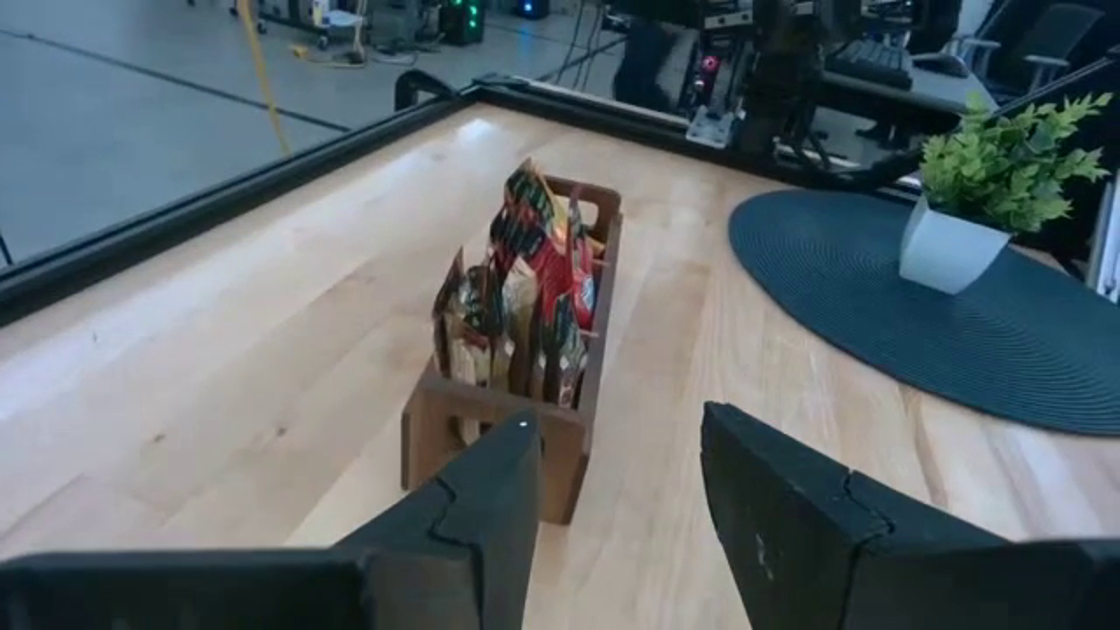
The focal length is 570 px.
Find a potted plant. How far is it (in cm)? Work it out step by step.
Location: (998, 167)
Edges: (963, 125), (1037, 229)
Size in pixels = √((1037 - 963)² + (229 - 125)²) = 128 px
Actual size ≈ 10.1 cm
Distance = focal length × actual size / size in pixels = 570 × 10.1 / 128 = 45.0 cm
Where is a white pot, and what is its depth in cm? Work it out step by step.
Location: (951, 245)
Edges: (932, 288), (963, 219)
Size in pixels = √((963 - 932)² + (288 - 219)²) = 76 px
Actual size ≈ 6.6 cm
Distance = focal length × actual size / size in pixels = 570 × 6.6 / 76 = 49.5 cm
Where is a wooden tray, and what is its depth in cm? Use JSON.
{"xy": [445, 399], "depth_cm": 22.4}
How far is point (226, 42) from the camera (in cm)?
366.1
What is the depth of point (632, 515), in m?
0.262
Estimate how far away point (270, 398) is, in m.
0.286
